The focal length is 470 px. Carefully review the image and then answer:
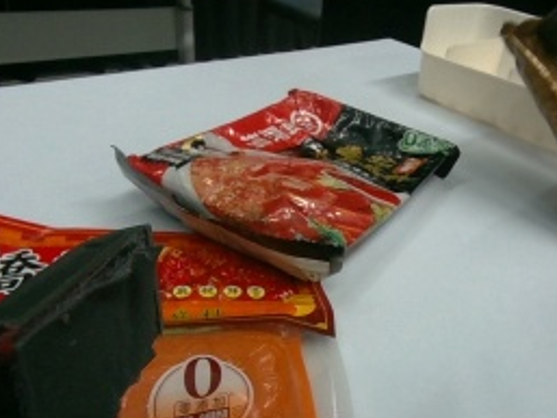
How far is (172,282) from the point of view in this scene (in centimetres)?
23.5

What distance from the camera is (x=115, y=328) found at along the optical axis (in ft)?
0.248

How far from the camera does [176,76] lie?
1.667 feet

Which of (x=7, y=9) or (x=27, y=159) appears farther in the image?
(x=7, y=9)

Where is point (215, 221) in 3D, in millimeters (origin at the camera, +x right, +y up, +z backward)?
(-31, -7, -246)

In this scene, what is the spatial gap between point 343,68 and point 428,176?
302 mm

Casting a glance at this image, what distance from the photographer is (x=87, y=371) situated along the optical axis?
2.75 inches

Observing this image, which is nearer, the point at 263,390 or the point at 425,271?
the point at 263,390

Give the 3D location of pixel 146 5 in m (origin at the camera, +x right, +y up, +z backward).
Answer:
(-0.515, 0.809, -1.993)

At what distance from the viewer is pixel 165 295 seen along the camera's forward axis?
22.7 cm

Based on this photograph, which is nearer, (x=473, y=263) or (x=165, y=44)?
(x=473, y=263)

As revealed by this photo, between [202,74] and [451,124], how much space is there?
0.266 m

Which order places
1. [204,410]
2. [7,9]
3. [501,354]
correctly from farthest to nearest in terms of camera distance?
[7,9]
[501,354]
[204,410]

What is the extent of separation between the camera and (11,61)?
1.638 m

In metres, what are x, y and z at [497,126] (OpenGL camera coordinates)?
(0.222, 0.084, -0.455)

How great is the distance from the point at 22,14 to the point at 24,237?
1594 millimetres

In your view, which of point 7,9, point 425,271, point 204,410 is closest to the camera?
point 204,410

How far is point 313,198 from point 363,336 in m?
0.077

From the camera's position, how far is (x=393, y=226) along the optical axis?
302mm

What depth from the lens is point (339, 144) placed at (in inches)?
14.43

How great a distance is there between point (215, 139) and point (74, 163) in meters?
0.099

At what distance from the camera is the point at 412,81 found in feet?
1.865

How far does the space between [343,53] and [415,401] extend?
54.1cm
